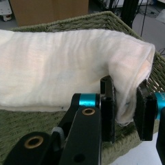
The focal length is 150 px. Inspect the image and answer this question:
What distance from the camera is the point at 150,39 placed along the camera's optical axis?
65.06 inches

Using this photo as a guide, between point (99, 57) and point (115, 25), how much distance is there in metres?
0.239

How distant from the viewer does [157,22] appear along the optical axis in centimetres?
191.8

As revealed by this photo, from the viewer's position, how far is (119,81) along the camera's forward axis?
0.092 meters

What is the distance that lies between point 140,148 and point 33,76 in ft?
0.748

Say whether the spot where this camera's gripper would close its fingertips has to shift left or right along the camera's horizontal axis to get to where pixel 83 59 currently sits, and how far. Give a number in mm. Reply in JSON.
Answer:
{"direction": "left", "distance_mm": 25}

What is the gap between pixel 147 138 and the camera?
0.077 m

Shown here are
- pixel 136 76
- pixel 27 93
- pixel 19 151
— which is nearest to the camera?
pixel 19 151

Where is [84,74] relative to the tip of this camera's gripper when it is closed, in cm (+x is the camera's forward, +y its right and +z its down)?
(2.4, -2.5, -1.3)

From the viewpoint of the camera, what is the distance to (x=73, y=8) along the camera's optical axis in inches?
53.82

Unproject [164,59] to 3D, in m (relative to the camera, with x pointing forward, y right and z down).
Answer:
(0.230, 0.136, -0.038)

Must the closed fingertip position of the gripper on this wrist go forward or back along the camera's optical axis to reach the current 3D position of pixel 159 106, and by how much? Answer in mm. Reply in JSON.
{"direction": "back", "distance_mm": 39}

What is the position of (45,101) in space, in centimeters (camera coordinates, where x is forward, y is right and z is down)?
(13.3, -3.0, 1.6)

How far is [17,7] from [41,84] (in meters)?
1.378

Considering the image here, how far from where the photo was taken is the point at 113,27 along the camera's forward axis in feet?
1.085

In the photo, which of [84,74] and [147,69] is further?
[84,74]

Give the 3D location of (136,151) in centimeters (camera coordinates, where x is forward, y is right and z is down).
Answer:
(25.6, 9.7, 12.3)

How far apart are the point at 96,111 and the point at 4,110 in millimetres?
275

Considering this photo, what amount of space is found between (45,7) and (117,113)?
1.417 metres

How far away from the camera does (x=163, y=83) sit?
25.0 centimetres

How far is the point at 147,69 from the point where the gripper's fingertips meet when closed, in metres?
0.027

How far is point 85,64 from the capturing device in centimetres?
13.2

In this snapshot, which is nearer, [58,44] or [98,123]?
[98,123]

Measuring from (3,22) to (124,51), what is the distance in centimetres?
193.3

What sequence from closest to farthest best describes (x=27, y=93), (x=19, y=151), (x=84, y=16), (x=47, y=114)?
(x=19, y=151) < (x=27, y=93) < (x=47, y=114) < (x=84, y=16)

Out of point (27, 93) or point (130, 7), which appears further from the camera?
point (130, 7)

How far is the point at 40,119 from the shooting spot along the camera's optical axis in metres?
0.287
